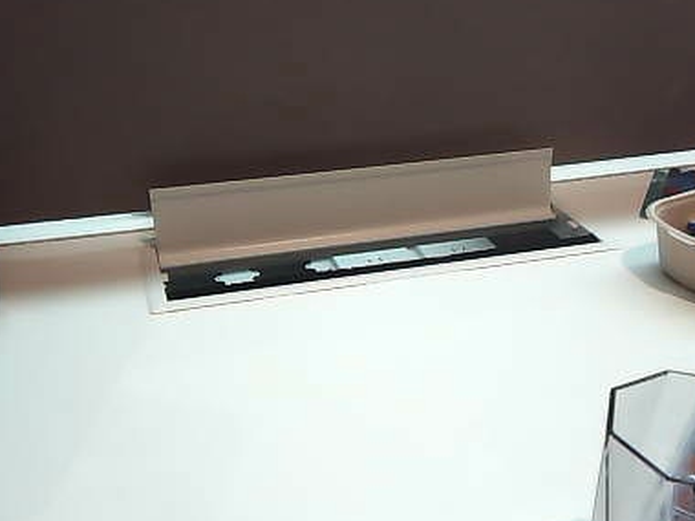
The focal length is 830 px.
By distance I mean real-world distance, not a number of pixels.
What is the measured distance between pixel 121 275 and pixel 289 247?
14.2 cm

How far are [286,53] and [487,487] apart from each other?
0.41m

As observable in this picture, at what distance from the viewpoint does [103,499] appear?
43.8 cm

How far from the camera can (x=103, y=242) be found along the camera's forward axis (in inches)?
28.73

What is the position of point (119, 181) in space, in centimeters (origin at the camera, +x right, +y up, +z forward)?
(-19.6, 6.7, 72.0)

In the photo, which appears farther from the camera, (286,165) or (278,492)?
(286,165)

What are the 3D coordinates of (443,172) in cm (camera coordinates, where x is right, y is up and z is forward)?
(8.7, 7.9, 75.5)

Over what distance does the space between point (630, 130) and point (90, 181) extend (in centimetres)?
52.2

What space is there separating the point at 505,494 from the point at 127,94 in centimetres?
44.6

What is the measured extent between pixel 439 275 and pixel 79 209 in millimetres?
316

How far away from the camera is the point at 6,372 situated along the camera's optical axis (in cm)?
54.8

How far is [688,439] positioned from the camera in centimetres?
36.1

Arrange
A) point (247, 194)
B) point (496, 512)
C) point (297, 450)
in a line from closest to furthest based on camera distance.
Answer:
point (496, 512), point (297, 450), point (247, 194)

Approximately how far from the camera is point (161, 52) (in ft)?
2.22

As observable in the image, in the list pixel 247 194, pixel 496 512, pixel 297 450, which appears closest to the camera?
pixel 496 512

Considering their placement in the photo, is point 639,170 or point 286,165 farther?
point 639,170

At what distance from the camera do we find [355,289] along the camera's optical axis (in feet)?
2.12

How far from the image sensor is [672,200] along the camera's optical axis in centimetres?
68.0

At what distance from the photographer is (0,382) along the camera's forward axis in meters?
0.54

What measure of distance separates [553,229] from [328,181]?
20.7 cm

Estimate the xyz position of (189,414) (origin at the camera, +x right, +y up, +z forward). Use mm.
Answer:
(-97, -94, 505)

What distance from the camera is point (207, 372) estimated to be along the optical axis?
0.55m

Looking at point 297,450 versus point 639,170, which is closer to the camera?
point 297,450
